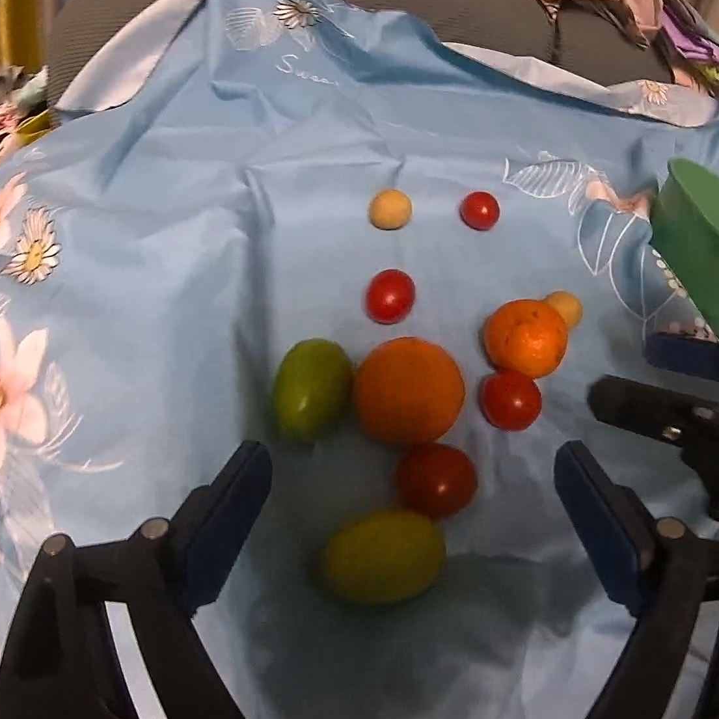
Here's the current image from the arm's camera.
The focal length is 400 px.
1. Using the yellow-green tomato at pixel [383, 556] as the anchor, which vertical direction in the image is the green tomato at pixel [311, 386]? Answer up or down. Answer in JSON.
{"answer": "up"}
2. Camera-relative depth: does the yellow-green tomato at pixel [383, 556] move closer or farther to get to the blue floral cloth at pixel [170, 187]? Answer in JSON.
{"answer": "farther"}
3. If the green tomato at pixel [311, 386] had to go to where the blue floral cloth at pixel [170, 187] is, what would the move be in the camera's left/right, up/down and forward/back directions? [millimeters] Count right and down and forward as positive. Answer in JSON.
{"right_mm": -120, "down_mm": -117, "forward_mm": 60}
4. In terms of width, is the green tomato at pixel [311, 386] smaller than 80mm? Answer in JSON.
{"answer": true}
